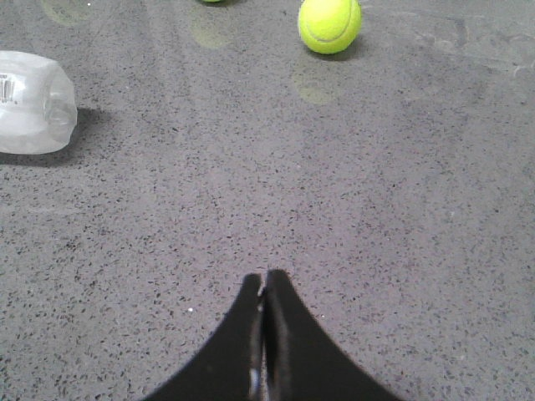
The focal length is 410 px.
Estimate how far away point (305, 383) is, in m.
0.065
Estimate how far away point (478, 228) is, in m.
0.306
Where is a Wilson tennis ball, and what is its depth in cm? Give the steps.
Location: (329, 22)
Edges: (298, 27), (359, 27)
Size in the image = 359 − 298 = 61 px
Actual size ≈ 6.4 cm
Distance = focal length × actual size ÷ size in the image = 410 × 6.4 ÷ 61 = 43.0 cm
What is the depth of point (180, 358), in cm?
23.1
